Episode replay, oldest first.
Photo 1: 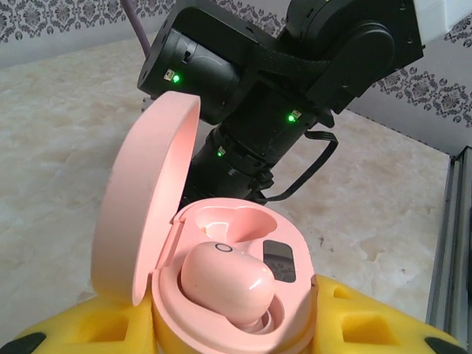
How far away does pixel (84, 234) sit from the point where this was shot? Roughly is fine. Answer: 35cm
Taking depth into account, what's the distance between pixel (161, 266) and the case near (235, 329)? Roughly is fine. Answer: 2cm
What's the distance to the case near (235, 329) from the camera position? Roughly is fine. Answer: 7cm
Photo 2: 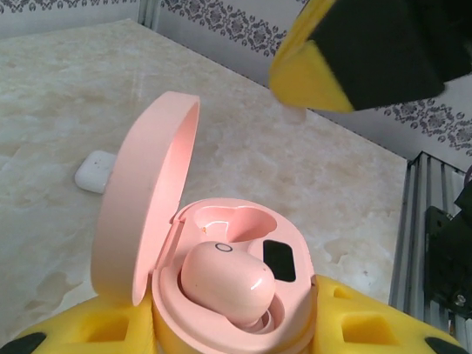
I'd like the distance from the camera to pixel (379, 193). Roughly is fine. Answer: 55cm
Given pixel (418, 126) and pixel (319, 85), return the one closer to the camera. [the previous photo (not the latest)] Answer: pixel (319, 85)
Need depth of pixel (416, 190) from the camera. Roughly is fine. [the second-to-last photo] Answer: 54cm
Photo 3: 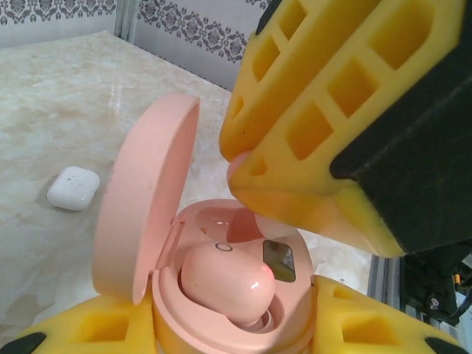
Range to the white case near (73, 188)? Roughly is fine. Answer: 37cm
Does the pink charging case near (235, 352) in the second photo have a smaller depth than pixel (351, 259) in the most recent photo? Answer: yes
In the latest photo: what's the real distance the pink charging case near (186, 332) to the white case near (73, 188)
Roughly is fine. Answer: 35cm
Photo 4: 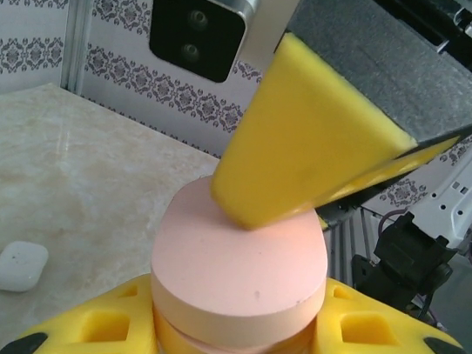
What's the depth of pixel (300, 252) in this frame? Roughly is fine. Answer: 7cm
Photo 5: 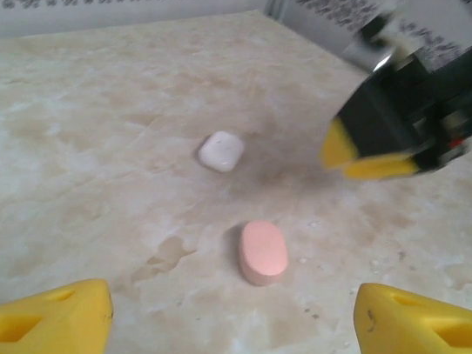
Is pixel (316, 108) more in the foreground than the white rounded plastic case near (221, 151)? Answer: no
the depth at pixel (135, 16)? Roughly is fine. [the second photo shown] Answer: 84cm
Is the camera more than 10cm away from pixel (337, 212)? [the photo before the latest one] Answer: yes
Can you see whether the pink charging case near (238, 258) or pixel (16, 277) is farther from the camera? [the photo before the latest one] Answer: pixel (16, 277)
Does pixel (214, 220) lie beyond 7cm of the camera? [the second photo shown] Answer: yes
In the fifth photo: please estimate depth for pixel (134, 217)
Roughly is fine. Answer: 33cm
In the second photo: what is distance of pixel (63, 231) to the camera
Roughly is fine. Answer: 33cm
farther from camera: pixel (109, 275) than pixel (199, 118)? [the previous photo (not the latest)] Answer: no
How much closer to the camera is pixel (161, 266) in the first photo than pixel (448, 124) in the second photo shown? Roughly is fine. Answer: 60cm
